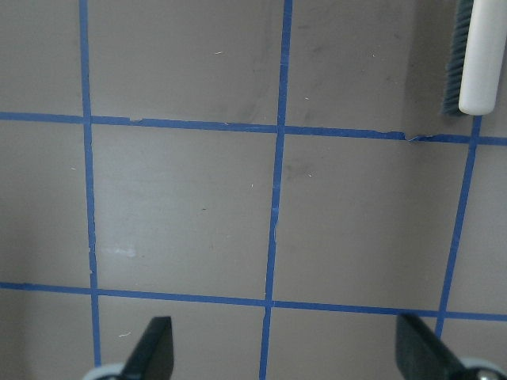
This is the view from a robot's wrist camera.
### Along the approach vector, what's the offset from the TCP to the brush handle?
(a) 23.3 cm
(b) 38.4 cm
(a) 23.3 cm

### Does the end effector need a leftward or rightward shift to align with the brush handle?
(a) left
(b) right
(b) right

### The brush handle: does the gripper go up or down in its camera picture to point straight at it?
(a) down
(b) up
(b) up

